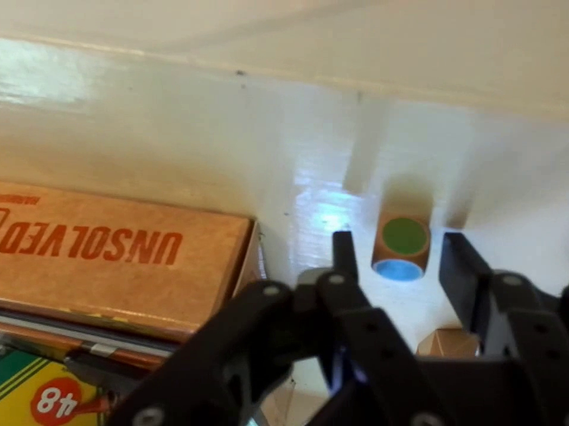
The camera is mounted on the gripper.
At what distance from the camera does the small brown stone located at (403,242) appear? About 15.5 cm.
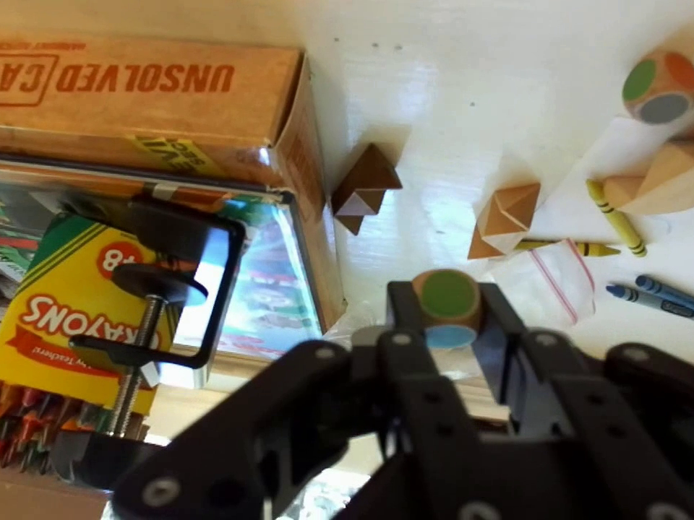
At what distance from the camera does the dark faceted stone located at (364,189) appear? About 27.6 cm.
